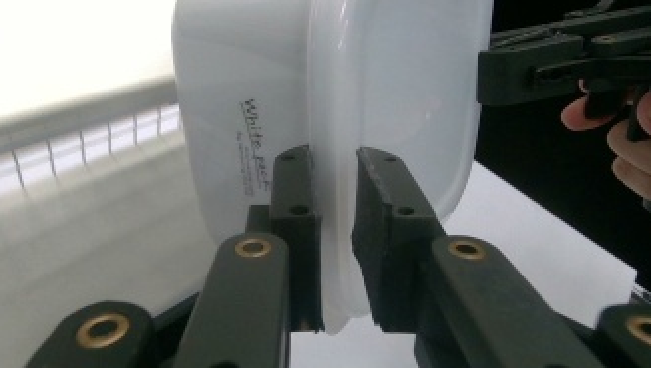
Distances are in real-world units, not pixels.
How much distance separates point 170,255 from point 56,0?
43.8 centimetres

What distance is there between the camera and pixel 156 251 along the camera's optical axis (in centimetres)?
33.2

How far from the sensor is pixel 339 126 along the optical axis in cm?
11.6

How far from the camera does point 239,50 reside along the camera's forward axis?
13.7 centimetres

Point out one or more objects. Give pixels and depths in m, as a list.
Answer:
- container (333, 106): 0.115 m

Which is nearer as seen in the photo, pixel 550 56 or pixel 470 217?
pixel 550 56

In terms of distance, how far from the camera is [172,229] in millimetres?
352

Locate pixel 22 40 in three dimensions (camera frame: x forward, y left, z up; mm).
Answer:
(485, 349, 166)

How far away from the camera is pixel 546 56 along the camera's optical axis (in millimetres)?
182

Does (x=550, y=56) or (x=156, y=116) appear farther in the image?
(x=156, y=116)

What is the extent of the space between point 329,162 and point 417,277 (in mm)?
43

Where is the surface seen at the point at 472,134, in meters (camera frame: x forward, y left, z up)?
(0.217, -0.072, 0.024)

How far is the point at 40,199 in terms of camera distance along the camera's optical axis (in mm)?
330

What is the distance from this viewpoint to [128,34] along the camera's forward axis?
1.826ft

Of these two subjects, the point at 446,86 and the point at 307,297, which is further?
the point at 446,86

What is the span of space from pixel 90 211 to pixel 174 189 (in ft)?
0.233

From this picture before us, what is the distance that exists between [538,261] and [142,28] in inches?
22.67

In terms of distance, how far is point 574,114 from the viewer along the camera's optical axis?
0.242 m
